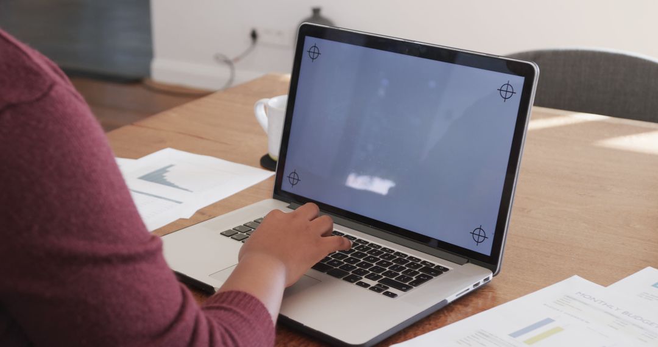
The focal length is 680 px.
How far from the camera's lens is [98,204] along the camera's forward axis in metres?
0.47

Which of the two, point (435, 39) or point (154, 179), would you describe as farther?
point (435, 39)

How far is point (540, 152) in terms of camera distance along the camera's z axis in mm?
1234

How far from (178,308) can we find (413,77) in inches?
18.5

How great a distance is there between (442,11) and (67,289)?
2.88 meters

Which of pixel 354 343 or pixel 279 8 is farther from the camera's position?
pixel 279 8

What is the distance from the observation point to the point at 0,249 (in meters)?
0.46

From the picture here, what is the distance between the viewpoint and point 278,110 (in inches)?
44.2

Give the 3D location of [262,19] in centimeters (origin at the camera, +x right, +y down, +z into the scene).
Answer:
(-35, -81, 360)

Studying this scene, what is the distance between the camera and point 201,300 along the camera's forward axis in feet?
2.54

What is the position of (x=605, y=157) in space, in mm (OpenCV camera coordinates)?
(492, -28, 1215)

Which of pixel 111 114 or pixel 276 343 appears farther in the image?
pixel 111 114

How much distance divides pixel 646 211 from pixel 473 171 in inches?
14.5

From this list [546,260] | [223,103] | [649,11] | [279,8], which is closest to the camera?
[546,260]

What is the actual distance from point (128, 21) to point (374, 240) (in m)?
3.51

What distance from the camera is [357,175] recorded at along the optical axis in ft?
3.01

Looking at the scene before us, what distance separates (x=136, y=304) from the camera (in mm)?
492

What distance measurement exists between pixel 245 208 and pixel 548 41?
7.68ft

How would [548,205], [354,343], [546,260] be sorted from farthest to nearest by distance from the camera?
1. [548,205]
2. [546,260]
3. [354,343]

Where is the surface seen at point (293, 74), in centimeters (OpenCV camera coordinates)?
(-5, -14, 98)

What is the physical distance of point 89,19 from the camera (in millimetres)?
4129

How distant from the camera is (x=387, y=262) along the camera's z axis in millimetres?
822

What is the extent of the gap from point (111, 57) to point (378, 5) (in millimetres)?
1824
